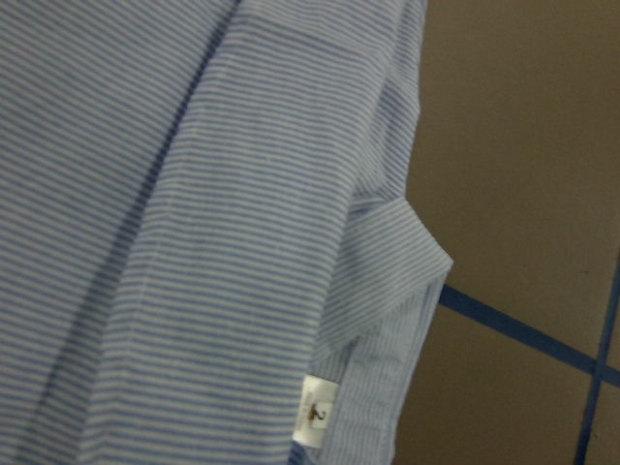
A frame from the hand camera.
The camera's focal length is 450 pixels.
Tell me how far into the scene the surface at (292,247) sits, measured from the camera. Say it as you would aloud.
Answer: sixteen centimetres
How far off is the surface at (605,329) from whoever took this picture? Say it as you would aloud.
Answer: twenty-eight centimetres
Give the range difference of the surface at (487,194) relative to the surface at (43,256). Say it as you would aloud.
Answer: ten centimetres
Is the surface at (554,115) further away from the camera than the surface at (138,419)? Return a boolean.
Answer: true
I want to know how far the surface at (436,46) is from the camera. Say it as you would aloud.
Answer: twenty-two centimetres
